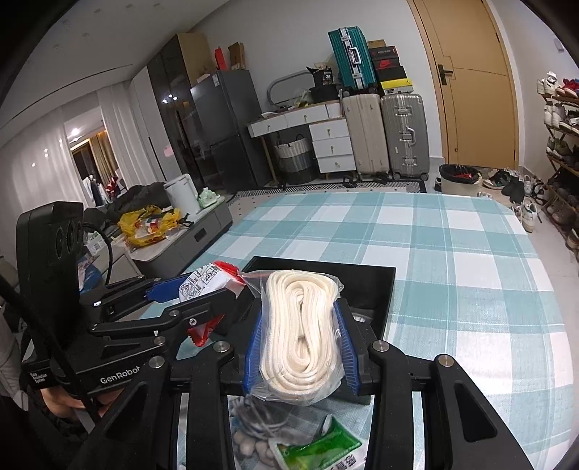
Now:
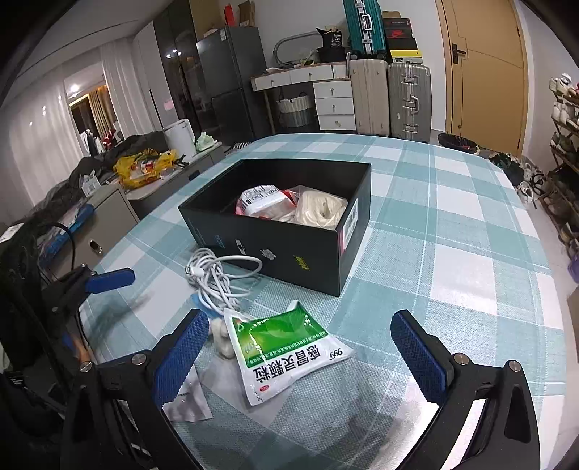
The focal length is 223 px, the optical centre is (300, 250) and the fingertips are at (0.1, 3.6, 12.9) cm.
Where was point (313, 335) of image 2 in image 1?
[350, 447]
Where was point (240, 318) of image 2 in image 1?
[284, 443]
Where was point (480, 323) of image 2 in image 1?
[496, 405]
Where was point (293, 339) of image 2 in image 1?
[333, 454]
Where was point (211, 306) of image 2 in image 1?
[255, 434]
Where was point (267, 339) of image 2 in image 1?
[311, 459]
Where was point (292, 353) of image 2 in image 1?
[333, 466]
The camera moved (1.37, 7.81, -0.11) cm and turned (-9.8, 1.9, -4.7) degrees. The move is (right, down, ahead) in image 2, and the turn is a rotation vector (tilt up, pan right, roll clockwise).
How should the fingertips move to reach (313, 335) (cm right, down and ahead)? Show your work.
Match in image 1: (350, 447)
Lens distortion: too large to triangulate
Depth ≈ 15.2 cm
Right of the camera ≈ 1.0 cm
Down from the camera ≈ 6.1 cm
From the fingertips = (right, down, depth) - fingertips = (1.0, 6.1, 15.2) - (0.1, 3.6, 12.9) = (0.9, 2.5, 2.3) cm
Is that point where the fingertips would close? no
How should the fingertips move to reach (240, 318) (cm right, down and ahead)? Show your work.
Match in image 1: (284, 443)
Lens distortion: too large to triangulate
Depth ≈ 14.6 cm
Right of the camera ≈ -4.2 cm
Down from the camera ≈ 4.7 cm
From the fingertips = (right, down, depth) - fingertips = (-4.2, 4.7, 14.6) - (0.1, 3.6, 12.9) = (-4.3, 1.1, 1.7) cm
Is that point where the fingertips would close? maybe
